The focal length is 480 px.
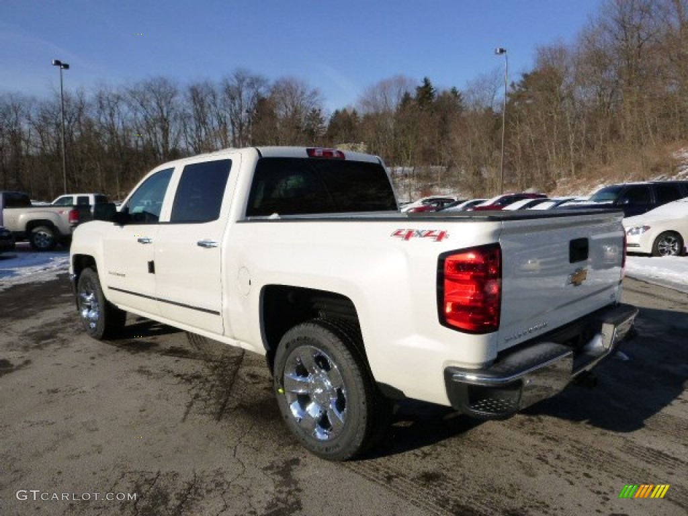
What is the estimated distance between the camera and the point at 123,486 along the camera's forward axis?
106 inches

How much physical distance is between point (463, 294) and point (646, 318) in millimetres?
4925

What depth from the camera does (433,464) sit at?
2840mm

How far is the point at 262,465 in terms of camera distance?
287 cm

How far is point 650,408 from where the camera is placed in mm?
3539

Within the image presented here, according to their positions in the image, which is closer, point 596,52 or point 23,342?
point 23,342

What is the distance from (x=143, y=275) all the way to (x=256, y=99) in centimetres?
6343

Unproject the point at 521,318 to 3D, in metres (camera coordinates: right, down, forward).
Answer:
(0.91, 0.31, 2.49)

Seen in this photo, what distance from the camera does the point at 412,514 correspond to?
2389 mm

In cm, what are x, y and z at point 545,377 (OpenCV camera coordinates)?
(100, 59, 240)

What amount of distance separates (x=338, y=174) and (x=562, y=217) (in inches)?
81.5

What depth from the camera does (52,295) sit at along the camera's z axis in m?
8.44

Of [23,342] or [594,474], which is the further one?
[23,342]

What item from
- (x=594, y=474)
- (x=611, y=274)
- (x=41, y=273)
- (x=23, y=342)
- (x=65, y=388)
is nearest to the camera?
(x=594, y=474)

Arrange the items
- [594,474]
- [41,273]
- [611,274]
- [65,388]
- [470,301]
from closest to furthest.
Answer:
[470,301]
[594,474]
[611,274]
[65,388]
[41,273]

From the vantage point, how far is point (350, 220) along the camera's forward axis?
2.73 metres

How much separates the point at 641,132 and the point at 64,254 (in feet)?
122

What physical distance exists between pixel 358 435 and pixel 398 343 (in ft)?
2.09

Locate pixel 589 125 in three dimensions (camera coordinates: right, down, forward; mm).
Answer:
(21434, -11524, 42125)

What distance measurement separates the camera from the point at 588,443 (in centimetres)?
305

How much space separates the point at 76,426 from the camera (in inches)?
135

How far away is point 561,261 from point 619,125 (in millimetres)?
42643

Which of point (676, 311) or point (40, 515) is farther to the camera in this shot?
point (676, 311)
